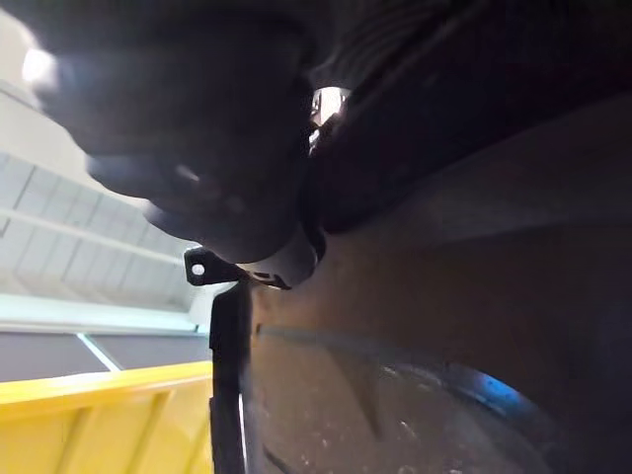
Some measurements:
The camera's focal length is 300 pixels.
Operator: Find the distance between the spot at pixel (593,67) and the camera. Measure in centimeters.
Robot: 5.6
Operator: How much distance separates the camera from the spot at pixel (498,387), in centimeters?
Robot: 6.7
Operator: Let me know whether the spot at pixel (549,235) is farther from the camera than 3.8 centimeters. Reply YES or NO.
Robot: YES
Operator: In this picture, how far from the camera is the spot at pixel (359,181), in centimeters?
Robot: 8.9
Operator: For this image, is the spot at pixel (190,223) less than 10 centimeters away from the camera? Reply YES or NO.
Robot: YES
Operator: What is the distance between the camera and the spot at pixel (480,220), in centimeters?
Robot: 7.2
